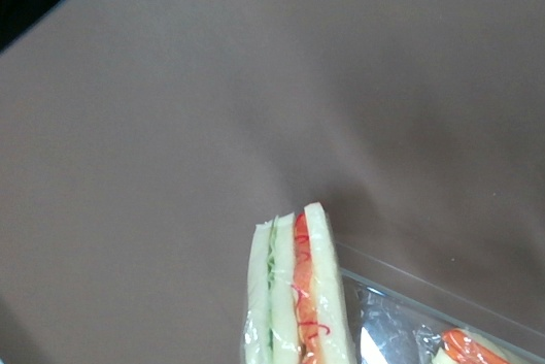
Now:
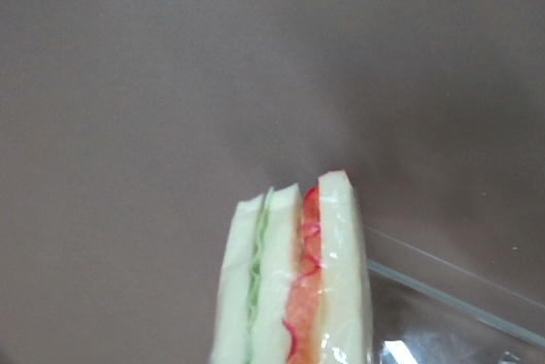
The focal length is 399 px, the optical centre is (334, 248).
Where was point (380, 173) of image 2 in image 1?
[351, 202]
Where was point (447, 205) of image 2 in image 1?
[402, 227]
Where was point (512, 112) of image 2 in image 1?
[449, 158]
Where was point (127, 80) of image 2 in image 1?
[155, 127]
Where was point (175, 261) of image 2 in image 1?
[189, 268]
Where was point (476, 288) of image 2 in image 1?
[425, 290]
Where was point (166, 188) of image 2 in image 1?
[183, 210]
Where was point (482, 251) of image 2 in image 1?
[429, 262]
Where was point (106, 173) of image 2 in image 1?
[136, 198]
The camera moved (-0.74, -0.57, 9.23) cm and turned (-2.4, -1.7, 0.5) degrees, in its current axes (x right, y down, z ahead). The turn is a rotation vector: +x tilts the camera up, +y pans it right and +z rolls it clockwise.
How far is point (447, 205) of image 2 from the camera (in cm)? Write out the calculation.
Match in image 1: (402, 227)
Lens distortion: small
Corrected for the turn = (402, 227) rotated by (2.4, 1.7, -0.5) degrees = (414, 209)
Shift in x = 414 - 447 = -33 px
Pixels from centre = 414 - 334 = 80 px
Depth = (focal length * move right - pixels from centre * move ahead) / shift = (399 * (-0.74) - 80 * 9.23) / (-33) = (-295.26 - 738.4) / (-33) = -1033.66 / (-33) = 31.3 cm
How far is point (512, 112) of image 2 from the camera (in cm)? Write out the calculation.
Match in image 1: (449, 158)
Lens distortion: small
Corrected for the turn = (449, 158) rotated by (2.4, 1.7, -0.5) degrees = (462, 138)
Shift in x = 462 - 512 = -50 px
Pixels from centre = 462 - 334 = 128 px
Depth = (focal length * move right - pixels from centre * move ahead) / shift = (399 * (-0.74) - 128 * 9.23) / (-50) = (-295.26 - 1181.44) / (-50) = -1476.7 / (-50) = 29.5 cm
